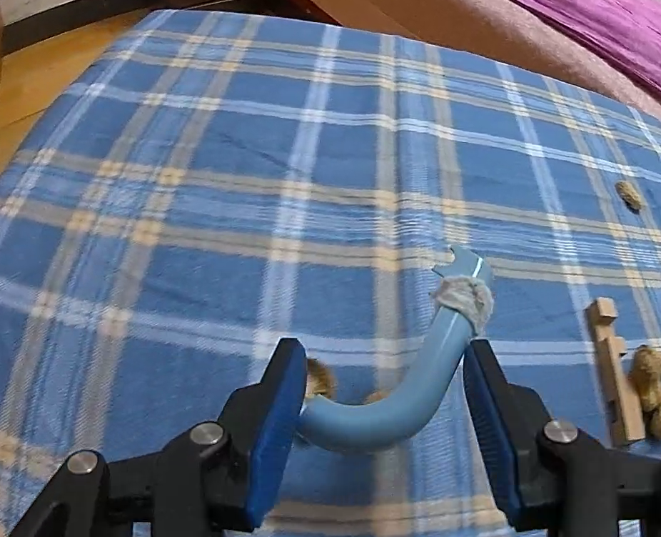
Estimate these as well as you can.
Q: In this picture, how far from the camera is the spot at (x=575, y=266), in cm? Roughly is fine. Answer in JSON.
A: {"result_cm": 21}
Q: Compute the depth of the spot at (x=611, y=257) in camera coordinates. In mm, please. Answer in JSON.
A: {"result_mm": 221}
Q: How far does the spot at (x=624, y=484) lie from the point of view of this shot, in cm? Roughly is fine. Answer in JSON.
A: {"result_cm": 6}
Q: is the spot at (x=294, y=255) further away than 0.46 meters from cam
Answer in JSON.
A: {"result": false}
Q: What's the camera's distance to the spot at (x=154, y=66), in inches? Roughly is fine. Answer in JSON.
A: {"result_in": 11}
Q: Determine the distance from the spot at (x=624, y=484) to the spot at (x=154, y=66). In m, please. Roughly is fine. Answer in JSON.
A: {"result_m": 0.34}
